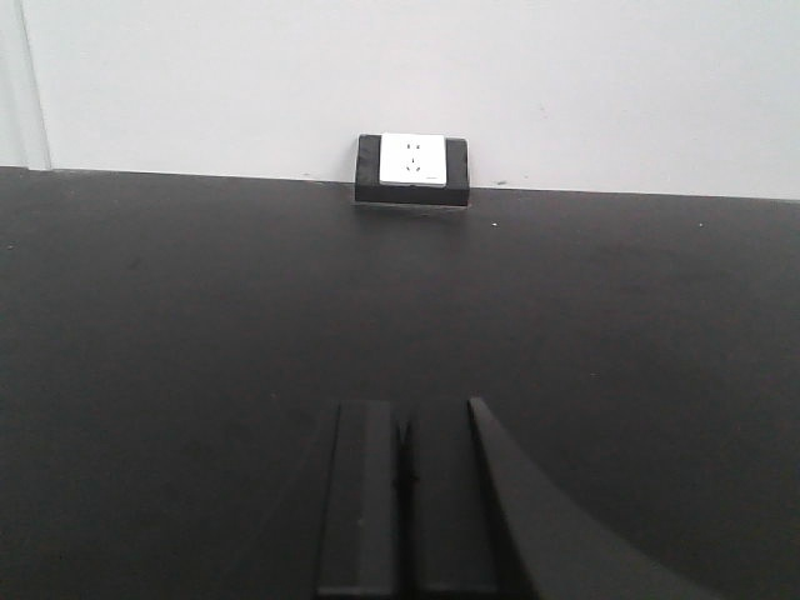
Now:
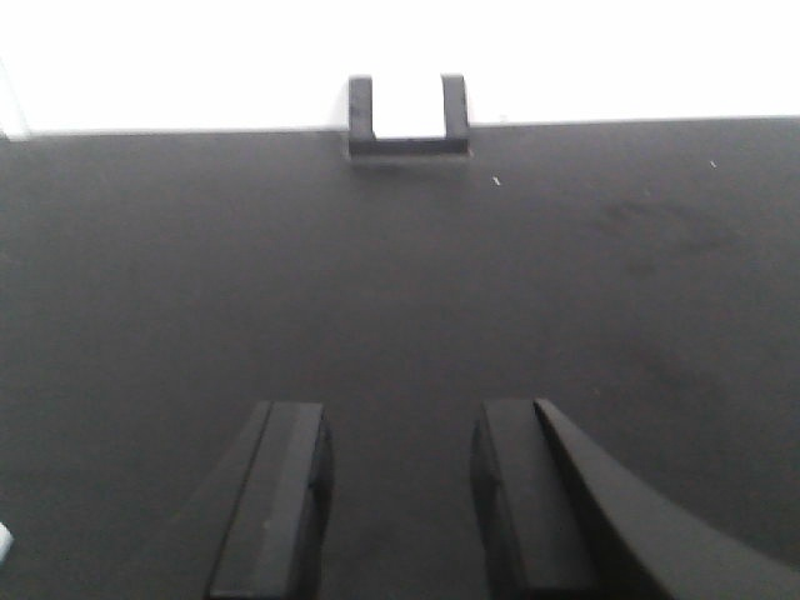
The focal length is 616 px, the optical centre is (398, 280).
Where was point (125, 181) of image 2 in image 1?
[138, 205]
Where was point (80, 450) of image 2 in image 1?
[60, 389]
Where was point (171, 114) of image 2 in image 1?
[190, 159]
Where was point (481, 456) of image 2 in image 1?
on the gripper
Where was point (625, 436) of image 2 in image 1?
[623, 409]
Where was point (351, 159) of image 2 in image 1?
[357, 203]
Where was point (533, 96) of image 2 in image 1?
[529, 163]
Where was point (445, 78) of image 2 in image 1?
[449, 140]
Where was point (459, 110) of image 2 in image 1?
[460, 167]
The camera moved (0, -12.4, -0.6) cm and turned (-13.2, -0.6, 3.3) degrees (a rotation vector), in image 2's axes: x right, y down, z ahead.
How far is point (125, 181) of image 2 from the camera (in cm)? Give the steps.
Same point in image 1: (138, 205)
Lens distortion: small
With the camera's turn undone = (138, 205) rotated by (13.2, 0.6, -3.3) degrees = (123, 71)
Shift in y = 71 − 181 = -110 px
Pixels from centre = 71 − 280 = -209 px
Depth = (focal length × move down − pixels from centre × move ahead) / shift = (616 × (-12.4) − (-209) × (-0.6)) / (-110) = (-7638.4 − 125.4) / (-110) = -7763.8 / (-110) = 70.6 cm
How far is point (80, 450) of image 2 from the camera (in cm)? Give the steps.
Same point in image 1: (60, 389)
Lens distortion: small
With the camera's turn undone = (60, 389) rotated by (13.2, 0.6, -3.3) degrees = (77, 264)
Shift in y = 264 − 450 = -186 px
Pixels from centre = 264 − 280 = -16 px
Depth = (focal length × move down − pixels from centre × move ahead) / shift = (616 × (-12.4) − (-16) × (-0.6)) / (-186) = (-7638.4 − 9.6) / (-186) = -7648 / (-186) = 41.1 cm
